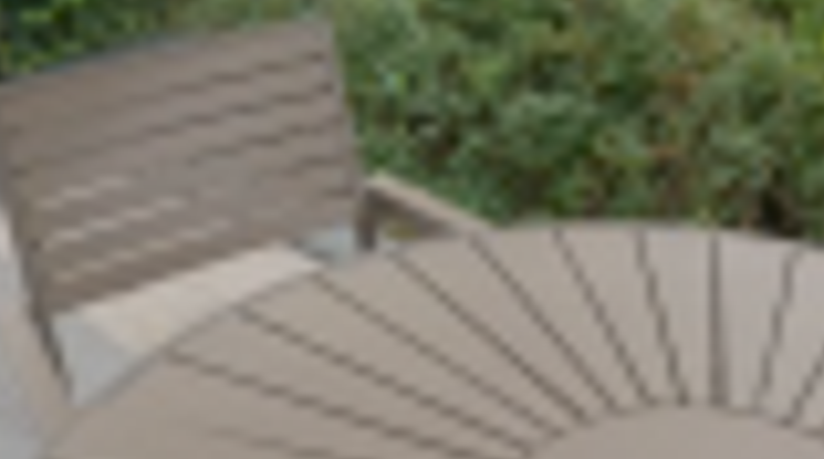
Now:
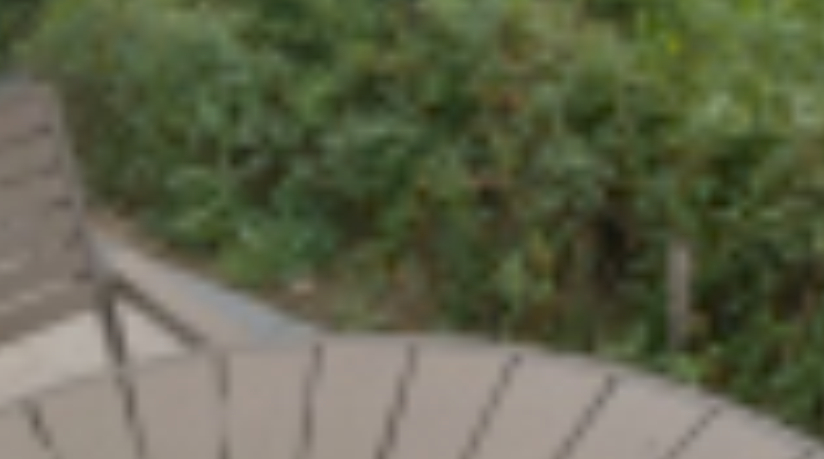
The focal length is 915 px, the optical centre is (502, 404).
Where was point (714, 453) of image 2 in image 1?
out of view
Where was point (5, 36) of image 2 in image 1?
[165, 0]
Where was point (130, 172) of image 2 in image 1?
hidden
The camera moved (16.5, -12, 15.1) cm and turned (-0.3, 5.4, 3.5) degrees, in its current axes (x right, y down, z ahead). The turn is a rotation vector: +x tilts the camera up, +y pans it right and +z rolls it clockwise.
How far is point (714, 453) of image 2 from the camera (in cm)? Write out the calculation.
In image 1: out of view, so can't triangulate
Depth by eye ~ 56.9 cm
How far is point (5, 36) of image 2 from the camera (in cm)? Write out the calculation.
In image 1: (165, 0)
Lens distortion: too large to triangulate
Depth by eye ~ 293.9 cm
